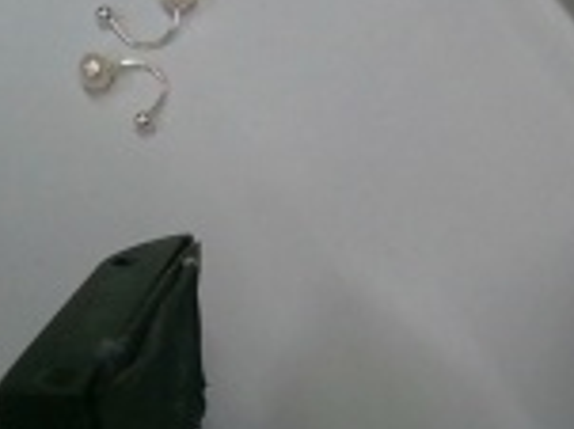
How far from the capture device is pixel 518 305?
0.116 metres

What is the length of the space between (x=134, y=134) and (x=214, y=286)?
0.095 feet

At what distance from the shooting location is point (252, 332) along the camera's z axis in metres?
0.122

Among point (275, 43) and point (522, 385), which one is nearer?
point (522, 385)

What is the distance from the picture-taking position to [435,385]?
11.4cm

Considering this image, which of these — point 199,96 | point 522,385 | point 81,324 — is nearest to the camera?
point 81,324

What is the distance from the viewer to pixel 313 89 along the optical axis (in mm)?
133

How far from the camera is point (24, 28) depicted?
0.145m

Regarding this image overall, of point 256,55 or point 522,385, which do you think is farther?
point 256,55

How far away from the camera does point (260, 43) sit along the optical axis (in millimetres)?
137

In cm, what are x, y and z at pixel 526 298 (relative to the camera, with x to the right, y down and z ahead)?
(3.5, 1.2, 11.6)

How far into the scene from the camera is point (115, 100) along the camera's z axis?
13.8cm

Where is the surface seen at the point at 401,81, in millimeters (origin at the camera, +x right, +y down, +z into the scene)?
(18, -21, 130)

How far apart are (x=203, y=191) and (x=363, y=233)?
0.085 ft

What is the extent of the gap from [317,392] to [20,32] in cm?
7.9

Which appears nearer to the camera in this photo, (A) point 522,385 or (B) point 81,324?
(B) point 81,324

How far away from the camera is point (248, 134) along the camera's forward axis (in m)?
0.132

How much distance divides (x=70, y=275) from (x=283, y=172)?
0.036 meters

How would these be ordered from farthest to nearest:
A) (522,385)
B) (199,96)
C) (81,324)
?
(199,96) → (522,385) → (81,324)

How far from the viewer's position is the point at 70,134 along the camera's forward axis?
5.39 inches

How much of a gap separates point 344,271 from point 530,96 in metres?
0.040

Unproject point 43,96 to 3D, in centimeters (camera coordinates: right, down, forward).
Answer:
(-3.9, -1.9, 14.0)

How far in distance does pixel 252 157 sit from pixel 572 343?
56 millimetres
